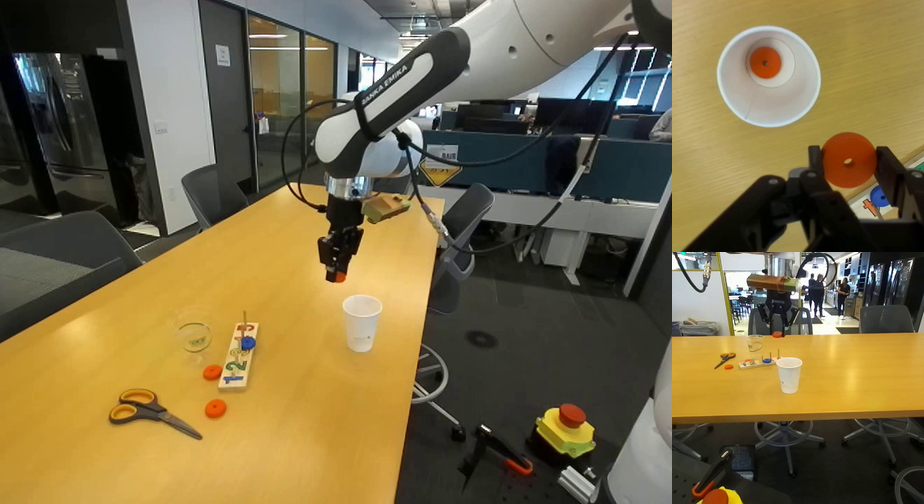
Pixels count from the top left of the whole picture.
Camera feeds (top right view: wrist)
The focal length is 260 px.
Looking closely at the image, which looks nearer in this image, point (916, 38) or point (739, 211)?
point (739, 211)

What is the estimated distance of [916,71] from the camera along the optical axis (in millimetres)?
342

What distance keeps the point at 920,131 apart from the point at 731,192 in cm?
30.0

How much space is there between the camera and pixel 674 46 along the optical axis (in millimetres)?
309

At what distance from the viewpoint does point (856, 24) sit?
31.5cm

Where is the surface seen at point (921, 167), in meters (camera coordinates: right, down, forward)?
(0.190, 0.064, 0.391)

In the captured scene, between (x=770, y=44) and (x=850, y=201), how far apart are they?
0.274m

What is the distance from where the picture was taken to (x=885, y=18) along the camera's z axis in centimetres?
31.4

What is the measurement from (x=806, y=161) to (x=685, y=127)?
6.87 inches

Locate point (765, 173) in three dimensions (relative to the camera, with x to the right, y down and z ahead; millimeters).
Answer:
(-50, 71, 387)

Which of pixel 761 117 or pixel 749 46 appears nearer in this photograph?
pixel 761 117

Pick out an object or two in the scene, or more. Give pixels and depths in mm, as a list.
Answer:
- white cup [787, 101]: 281 mm
- round orange block [850, 176]: 164 mm

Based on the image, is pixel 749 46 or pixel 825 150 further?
pixel 749 46

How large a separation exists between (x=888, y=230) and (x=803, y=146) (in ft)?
0.931

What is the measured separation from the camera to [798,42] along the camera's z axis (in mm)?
219

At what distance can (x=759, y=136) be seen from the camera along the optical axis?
0.363 meters

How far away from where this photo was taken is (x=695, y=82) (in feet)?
1.072

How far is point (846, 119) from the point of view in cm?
36.2
